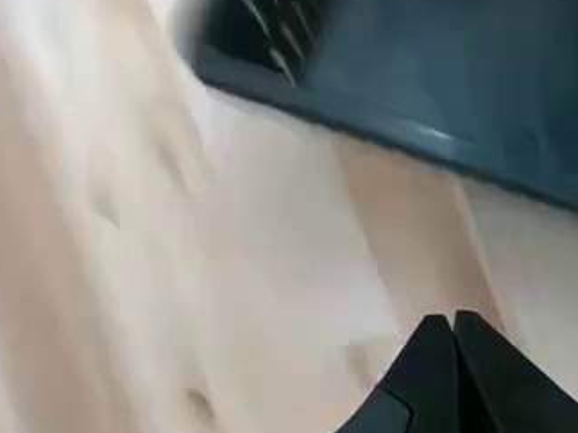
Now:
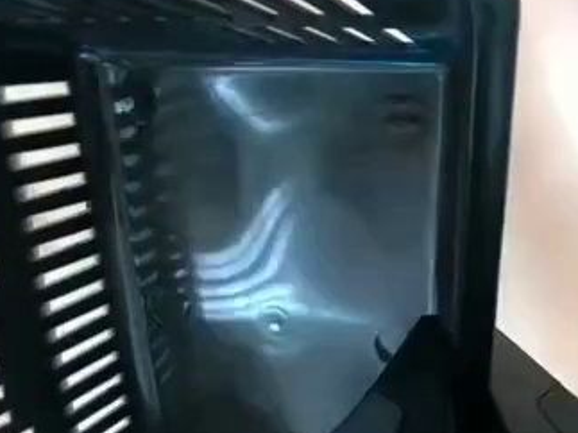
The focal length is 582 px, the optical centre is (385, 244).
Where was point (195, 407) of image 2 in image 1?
out of view
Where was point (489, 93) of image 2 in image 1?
moved
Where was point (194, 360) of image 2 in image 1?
out of view
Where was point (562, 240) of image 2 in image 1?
out of view
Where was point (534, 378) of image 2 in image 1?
on the gripper
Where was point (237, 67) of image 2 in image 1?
out of view
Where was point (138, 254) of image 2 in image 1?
out of view
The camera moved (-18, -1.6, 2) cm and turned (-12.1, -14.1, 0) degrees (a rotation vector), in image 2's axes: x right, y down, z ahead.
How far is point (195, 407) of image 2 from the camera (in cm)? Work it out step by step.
In image 1: out of view, so can't triangulate
Estimated depth ≈ 17.5 cm
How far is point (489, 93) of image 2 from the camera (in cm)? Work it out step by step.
In image 1: it moved, so can't triangulate
Estimated depth ≈ 5.9 cm
